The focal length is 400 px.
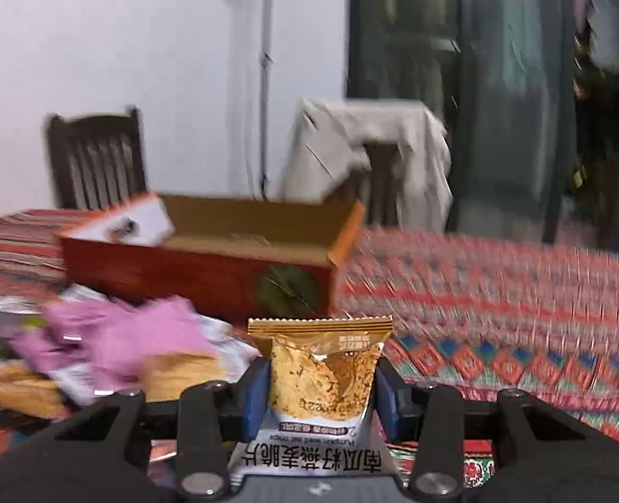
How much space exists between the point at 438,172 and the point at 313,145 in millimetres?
410

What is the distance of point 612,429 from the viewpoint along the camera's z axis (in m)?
0.21

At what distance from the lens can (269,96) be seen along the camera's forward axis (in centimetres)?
183.7

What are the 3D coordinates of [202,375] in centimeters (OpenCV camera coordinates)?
(-5.9, 6.6, 20.3)

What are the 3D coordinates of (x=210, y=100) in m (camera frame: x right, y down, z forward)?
(-0.472, -0.725, 1.762)

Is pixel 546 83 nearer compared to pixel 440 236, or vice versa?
pixel 440 236

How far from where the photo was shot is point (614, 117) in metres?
2.23

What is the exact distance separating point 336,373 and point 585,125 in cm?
323.1

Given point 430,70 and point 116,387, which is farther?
point 430,70

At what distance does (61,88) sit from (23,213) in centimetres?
37.4

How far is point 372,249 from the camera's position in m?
0.55

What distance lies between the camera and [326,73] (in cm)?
179.2

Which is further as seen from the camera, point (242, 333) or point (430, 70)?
point (430, 70)

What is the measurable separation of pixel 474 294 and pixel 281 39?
173.9 centimetres

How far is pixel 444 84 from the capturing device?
1844 millimetres

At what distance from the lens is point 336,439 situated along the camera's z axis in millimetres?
111

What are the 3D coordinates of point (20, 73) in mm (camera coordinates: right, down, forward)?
(-717, -453, 717)

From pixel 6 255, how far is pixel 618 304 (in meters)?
0.90

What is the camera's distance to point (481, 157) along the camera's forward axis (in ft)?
6.38

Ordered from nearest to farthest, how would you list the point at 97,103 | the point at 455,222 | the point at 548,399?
1. the point at 548,399
2. the point at 97,103
3. the point at 455,222

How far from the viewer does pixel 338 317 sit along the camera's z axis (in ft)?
1.22

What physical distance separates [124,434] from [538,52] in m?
2.32

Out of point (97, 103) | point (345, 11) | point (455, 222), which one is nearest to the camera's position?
point (97, 103)
